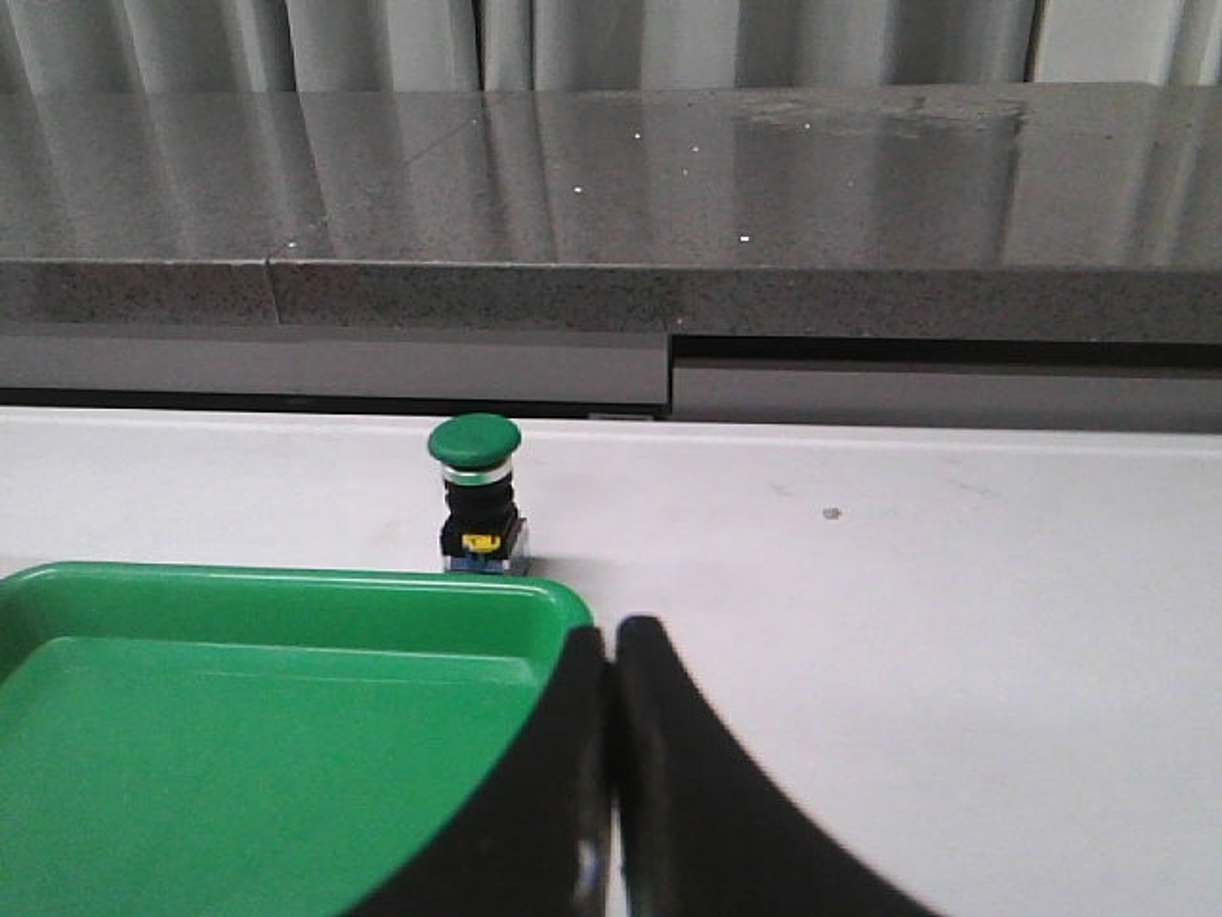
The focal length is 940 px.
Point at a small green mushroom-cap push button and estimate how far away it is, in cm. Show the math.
Location: (472, 440)
Edge pixels: (428, 441), (520, 441)
Apparent size = 520 − 428 = 92 px
Real size ≈ 3.7 cm
Distance from the camera = focal length × real size / apparent size = 940 × 3.7 / 92 = 37.8 cm
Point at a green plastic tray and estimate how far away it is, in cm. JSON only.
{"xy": [231, 740], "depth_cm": 34.3}
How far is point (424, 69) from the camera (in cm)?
101.8
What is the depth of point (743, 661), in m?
0.373
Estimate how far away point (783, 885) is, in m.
0.063
